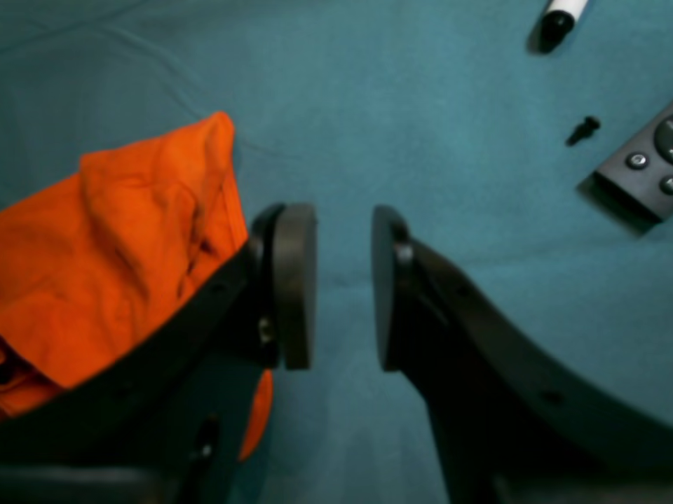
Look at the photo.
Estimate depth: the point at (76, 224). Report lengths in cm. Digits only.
23.7
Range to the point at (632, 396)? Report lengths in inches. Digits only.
6.9
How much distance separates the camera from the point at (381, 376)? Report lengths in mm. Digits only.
199
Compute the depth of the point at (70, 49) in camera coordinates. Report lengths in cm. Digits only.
30.3
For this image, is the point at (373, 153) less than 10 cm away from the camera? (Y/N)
N
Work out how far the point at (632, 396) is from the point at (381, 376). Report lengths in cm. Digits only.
11.6
